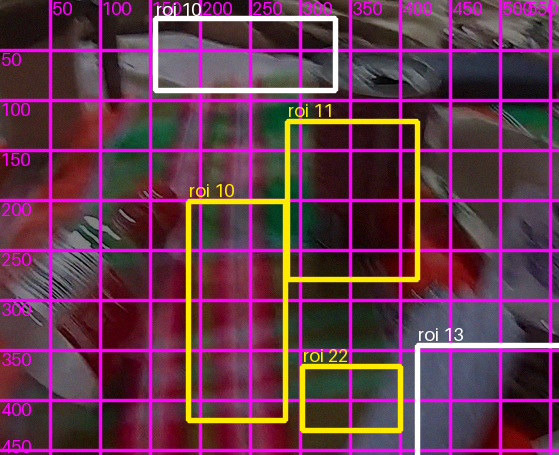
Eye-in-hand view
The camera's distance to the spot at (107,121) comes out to 388 mm.
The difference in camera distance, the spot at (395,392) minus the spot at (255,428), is -27 mm.
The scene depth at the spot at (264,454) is 149 mm.
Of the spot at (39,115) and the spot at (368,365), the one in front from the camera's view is the spot at (368,365).
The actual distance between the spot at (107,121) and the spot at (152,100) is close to 45 mm.
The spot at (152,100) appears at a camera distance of 410 mm.
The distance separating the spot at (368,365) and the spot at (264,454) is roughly 52 mm.
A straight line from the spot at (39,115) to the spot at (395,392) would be 327 mm long.
